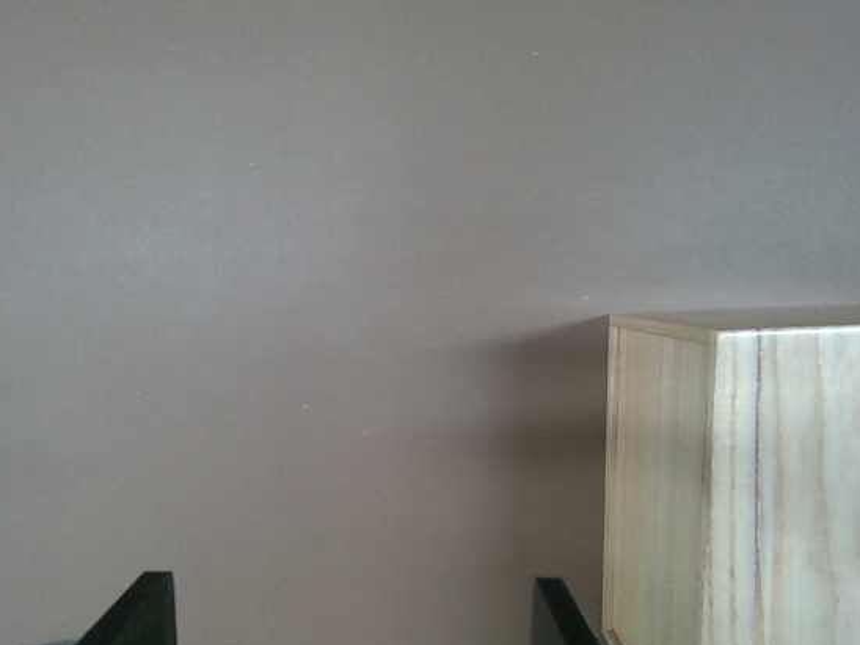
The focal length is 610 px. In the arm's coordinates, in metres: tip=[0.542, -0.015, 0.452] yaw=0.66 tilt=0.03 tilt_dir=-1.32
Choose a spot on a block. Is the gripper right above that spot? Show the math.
Block: at (749, 510)
Where the gripper would land: (388, 391)
Error right in the picture ≈ 0.252 m
Error up in the picture ≈ -0.059 m
Picture right, in the arm's axes = (cos(yaw), sin(yaw)) = (cos(0.66), sin(0.66)) = (0.790, 0.613)
Picture up, in the arm's axes = (-sin(yaw), cos(yaw)) = (-0.613, 0.790)
Move = error right × picture right + error up × picture up = 0.252 × (0.790, 0.613) + (-0.059) × (-0.613, 0.790) = (0.235, 0.108) m
New position = tip + move = (0.542, -0.015) + (0.235, 0.108) = (0.777, 0.093) m
Length of the move = √(0.235² + 0.108²) = 0.259 m
Lined up (within 0.02 m)? 0.259 ≥ 0.02, so no
